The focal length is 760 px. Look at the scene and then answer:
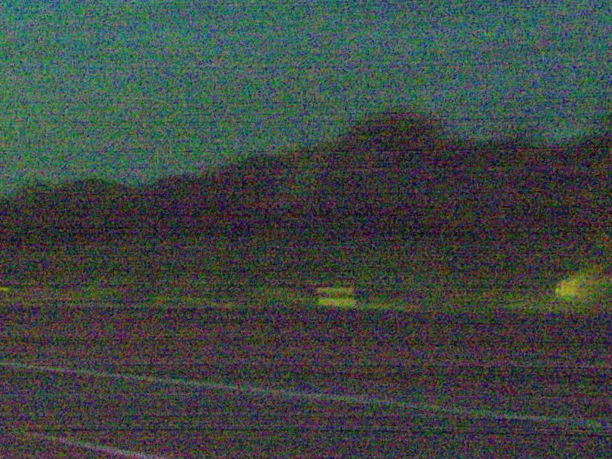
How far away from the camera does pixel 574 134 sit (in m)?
38.7

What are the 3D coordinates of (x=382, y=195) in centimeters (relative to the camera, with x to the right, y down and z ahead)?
(358, -155, 3812)

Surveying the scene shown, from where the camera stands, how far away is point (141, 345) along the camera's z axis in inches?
524

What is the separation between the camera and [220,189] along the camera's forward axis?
49.7m

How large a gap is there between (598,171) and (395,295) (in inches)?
373

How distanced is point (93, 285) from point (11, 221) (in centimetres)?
2430

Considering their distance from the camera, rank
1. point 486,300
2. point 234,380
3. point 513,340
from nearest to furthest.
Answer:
point 513,340 → point 234,380 → point 486,300

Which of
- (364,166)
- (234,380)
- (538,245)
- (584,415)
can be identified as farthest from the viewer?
(364,166)

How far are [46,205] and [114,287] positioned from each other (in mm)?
21202

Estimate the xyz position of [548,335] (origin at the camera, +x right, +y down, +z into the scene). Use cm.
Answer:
(289, 127, 980)

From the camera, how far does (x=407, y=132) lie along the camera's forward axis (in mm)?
44514

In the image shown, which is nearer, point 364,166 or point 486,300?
point 486,300

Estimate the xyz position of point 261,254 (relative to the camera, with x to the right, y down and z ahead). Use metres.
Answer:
(-2.48, 1.32, 41.06)

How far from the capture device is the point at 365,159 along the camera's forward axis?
42532 mm

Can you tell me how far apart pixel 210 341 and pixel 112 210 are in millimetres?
47962

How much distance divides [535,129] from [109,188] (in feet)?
117

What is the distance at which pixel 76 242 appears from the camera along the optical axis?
193ft

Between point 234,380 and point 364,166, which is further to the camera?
point 364,166

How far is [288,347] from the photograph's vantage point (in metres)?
11.7

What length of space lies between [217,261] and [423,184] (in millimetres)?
11827

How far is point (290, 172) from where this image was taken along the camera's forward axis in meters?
43.1

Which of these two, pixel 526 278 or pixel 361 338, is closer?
pixel 361 338

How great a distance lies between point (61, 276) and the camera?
4932 centimetres
